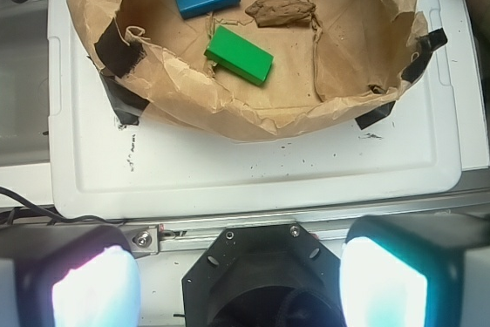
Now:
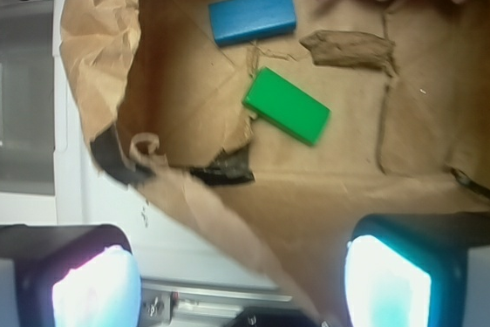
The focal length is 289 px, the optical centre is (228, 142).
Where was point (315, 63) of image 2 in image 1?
[258, 26]
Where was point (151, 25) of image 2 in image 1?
[129, 8]
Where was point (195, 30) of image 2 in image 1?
[164, 8]
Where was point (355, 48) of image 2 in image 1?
[285, 9]
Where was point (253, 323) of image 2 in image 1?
[231, 237]
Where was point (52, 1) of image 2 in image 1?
[45, 0]
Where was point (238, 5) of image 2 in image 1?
out of view
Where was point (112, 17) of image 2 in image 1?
out of view
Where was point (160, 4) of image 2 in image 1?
out of view
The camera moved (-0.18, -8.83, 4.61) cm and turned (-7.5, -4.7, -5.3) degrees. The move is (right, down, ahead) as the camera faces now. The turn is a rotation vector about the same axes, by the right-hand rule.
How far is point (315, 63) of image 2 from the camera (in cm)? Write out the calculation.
In image 1: (258, 26)
Lens distortion: small
Without the rotation = (258, 26) rotated by (7.5, 4.7, 5.3) degrees = (298, -18)
Shift in y = -18 - 63 = -81 px
Pixels from centre = -18 - 142 = -160 px
Depth = (focal length × move down - pixels from centre × move ahead) / shift = (289 × (-8.83) - (-160) × 4.61) / (-81) = (-2551.87 - (-737.6)) / (-81) = -1814.27 / (-81) = 22.4 cm
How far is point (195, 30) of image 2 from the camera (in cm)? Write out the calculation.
In image 1: (164, 8)
Lens distortion: small
Without the rotation = (164, 8) rotated by (7.5, 4.7, 5.3) degrees = (200, -44)
Shift in y = -44 - 30 = -74 px
Pixels from centre = -44 - 142 = -186 px
Depth = (focal length × move down - pixels from centre × move ahead) / shift = (289 × (-8.83) - (-186) × 4.61) / (-74) = (-2551.87 - (-857.46)) / (-74) = -1694.41 / (-74) = 22.9 cm
